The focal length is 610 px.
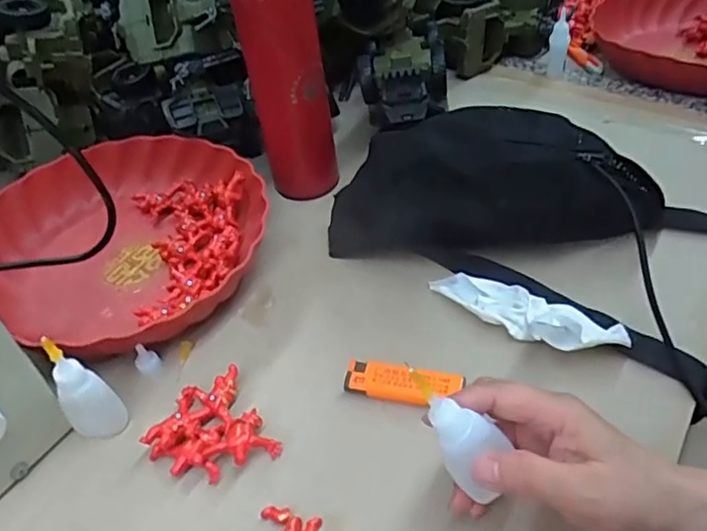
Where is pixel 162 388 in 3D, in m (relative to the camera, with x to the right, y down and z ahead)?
(-0.136, 0.088, 0.441)

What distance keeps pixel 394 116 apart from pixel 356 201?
103 mm

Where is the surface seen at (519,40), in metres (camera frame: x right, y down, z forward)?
(0.206, -0.279, 0.741)

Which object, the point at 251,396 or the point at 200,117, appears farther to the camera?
the point at 200,117

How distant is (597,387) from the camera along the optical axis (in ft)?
1.376

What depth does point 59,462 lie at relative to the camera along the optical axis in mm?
406

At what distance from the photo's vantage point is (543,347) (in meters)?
0.426

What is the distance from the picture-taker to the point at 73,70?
58.3 cm

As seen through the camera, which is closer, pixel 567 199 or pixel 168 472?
pixel 168 472

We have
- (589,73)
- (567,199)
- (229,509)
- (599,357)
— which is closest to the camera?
(229,509)

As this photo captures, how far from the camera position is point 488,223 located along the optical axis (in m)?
0.488

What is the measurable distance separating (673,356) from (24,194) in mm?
552

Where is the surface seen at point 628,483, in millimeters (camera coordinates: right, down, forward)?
(131, 104, 289)

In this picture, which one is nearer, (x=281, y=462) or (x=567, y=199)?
(x=281, y=462)

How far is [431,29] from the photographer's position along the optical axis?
0.649 metres

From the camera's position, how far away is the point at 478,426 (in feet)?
1.003

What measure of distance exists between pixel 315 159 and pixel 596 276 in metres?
0.273

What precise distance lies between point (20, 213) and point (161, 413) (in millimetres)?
256

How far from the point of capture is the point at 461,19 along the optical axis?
26.93 inches

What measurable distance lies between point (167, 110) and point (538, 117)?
1.144 ft

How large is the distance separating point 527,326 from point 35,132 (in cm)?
49.3

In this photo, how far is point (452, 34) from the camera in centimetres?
69.6

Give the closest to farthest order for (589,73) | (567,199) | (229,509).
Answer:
(229,509) → (567,199) → (589,73)
